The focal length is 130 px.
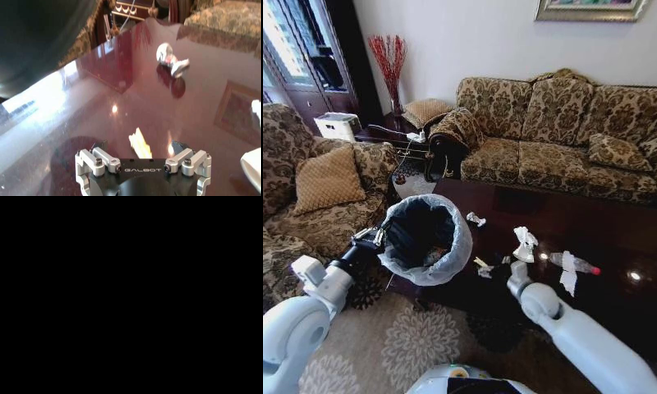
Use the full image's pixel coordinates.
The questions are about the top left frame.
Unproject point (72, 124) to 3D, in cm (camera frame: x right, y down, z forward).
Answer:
(-14.1, 4.4, 30.9)

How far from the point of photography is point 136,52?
0.520 m

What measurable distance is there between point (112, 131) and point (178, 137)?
14.4 cm

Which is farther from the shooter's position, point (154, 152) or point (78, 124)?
point (78, 124)

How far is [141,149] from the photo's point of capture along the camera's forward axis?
0.827 ft

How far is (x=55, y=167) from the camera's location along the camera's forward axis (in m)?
0.249

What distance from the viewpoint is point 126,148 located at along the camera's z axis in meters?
0.268

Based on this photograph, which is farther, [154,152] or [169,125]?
[169,125]

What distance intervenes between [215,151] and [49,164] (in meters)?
0.320

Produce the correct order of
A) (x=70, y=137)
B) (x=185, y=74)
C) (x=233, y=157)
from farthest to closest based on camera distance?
(x=185, y=74)
(x=70, y=137)
(x=233, y=157)

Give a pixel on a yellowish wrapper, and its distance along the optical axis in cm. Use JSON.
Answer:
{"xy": [141, 145], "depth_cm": 25.6}

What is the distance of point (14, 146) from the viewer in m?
0.277

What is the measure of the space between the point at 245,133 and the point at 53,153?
0.402 metres

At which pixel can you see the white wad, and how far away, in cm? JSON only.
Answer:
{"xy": [171, 59], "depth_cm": 41.9}

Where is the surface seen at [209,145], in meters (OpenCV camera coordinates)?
(0.154, 0.069, 0.263)

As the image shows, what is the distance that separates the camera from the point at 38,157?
0.855 ft

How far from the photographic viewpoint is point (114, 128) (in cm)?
29.9

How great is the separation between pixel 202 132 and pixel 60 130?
313 millimetres

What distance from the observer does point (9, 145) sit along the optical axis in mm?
280
